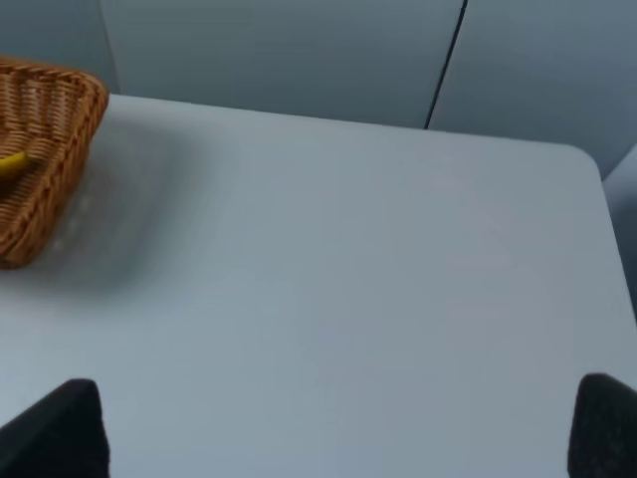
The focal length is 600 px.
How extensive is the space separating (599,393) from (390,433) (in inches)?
13.76

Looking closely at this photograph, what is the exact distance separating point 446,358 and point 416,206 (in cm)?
15.1

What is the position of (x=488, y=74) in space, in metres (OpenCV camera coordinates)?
(0.192, -0.189, 0.675)

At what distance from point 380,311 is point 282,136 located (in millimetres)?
206

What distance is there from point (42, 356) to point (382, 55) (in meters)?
0.46

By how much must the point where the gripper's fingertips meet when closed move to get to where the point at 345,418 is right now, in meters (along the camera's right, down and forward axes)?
(0.017, 0.098, 0.322)

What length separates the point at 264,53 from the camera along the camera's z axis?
676 mm

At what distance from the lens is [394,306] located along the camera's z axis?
1.635ft

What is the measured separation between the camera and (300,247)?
0.52 m

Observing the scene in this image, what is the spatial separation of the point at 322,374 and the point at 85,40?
1.561ft

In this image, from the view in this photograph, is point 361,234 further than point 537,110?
No

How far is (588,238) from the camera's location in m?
0.56

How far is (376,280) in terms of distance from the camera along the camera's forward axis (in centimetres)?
51.1

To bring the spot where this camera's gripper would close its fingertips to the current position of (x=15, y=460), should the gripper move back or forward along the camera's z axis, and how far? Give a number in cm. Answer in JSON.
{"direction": "back", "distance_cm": 3.3}

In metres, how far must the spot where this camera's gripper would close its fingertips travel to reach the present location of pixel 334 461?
0.33

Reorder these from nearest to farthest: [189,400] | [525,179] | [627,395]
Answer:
[627,395] → [189,400] → [525,179]

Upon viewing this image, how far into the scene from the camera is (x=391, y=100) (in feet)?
2.35

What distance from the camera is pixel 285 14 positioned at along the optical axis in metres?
0.64

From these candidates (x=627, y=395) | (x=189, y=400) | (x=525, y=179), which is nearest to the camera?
(x=627, y=395)

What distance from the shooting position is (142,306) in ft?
1.56

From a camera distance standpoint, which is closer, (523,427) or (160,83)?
(523,427)

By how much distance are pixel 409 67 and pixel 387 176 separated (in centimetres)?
17.1

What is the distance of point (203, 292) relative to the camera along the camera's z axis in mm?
488

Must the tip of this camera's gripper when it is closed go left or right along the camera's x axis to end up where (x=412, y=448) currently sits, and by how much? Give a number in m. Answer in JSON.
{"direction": "right", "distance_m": 0.064}

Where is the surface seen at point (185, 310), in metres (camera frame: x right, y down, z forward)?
(-0.104, 0.053, 0.477)

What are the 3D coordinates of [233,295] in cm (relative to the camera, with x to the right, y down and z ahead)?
(-6.8, 4.2, 48.9)

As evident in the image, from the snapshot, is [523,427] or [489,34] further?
[489,34]
